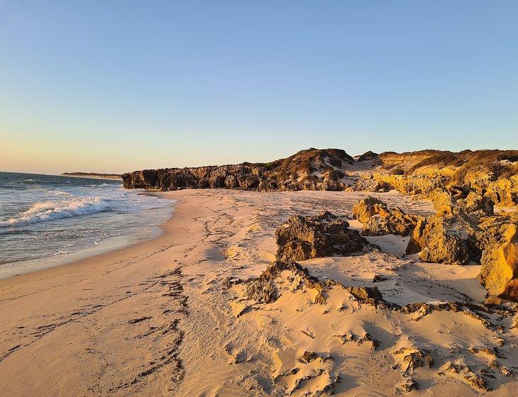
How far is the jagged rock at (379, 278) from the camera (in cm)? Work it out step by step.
Edge pixels: (371, 280), (389, 278)
True span: about 29.2 cm
Span in the image = sqrt((389 - 371)^2 + (280 - 278)^2) = 18 px
Focal length: about 320 px
Distance = focal length * true span / span in the image = 320 * 29.2 / 18 = 519.1 cm
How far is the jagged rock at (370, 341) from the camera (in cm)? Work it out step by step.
Edge pixels: (360, 337), (376, 349)
True span: about 23.0 cm
Span in the image = sqrt((376 - 360)^2 + (349 - 337)^2) = 20 px
Distance = focal length * true span / span in the image = 320 * 23.0 / 20 = 368.0 cm
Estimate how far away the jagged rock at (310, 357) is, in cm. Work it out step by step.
Edge pixels: (301, 357), (319, 357)
True span: about 19.6 cm
Span in the image = 319 - 301 = 18 px
Distance = focal length * true span / span in the image = 320 * 19.6 / 18 = 348.4 cm
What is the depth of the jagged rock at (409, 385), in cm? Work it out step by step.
Edge pixels: (399, 385), (419, 385)
True span: about 18.5 cm
Span in the image = 419 - 399 = 20 px
Distance = focal length * true span / span in the image = 320 * 18.5 / 20 = 296.0 cm
